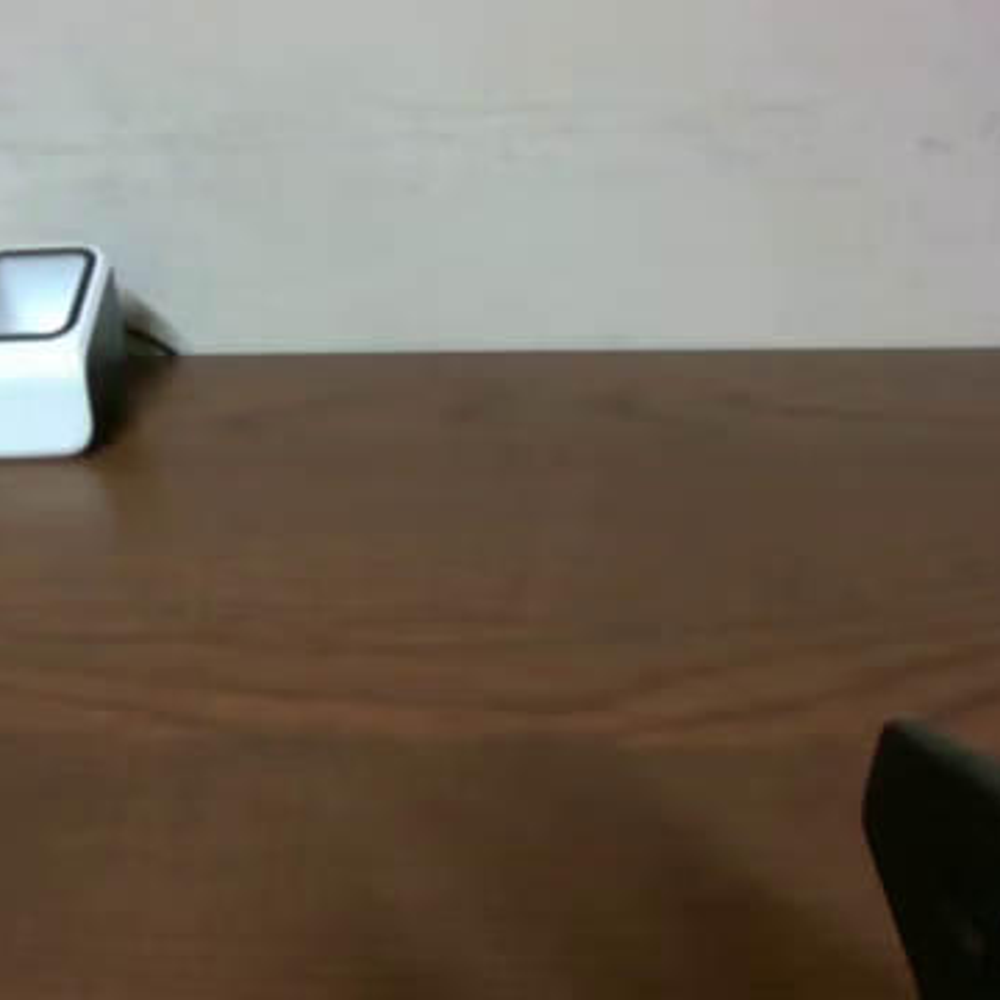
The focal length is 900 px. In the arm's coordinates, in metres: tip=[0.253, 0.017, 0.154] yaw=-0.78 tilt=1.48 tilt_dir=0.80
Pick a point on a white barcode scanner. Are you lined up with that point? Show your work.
White barcode scanner: at (26, 351)
Where the gripper would land, going straight down: below the picture
Error right in the picture ~ -0.199 m
Error up in the picture ~ 0.384 m
Picture right, in the arm's axes = (cos(yaw), sin(yaw)) = (cos(-0.78), sin(-0.78)) = (0.711, -0.703)
Picture up, in the arm's axes = (-sin(yaw), cos(yaw)) = (0.703, 0.711)
Move = error right * picture right + error up * picture up = -0.199 * (0.711, -0.703) + 0.384 * (0.703, 0.711) = (0.128, 0.413) m
Goal = tip + move = (0.253, 0.017) + (0.128, 0.413) = (0.381, 0.430) m
Distance to move = sqrt(0.128**2 + 0.413**2) = 0.432 m
Lined up (within 0.02 m)? 0.432 >= 0.02, so no
